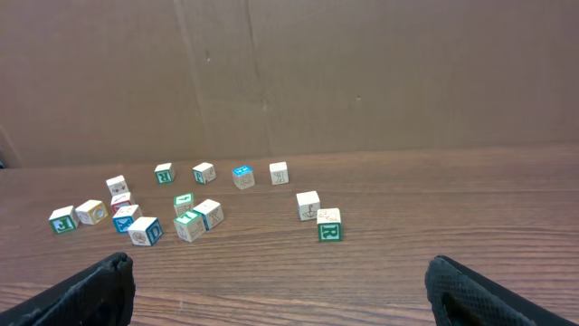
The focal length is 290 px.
the blue-marked cube located at (129, 213) lateral offset from jaws: 25 centimeters left
fingertip-to-small white-sided wooden cube located at (308, 199) lateral offset: 3 centimeters right
the teal-lettered cube located at (328, 215) from gripper fingertips: 29 centimeters
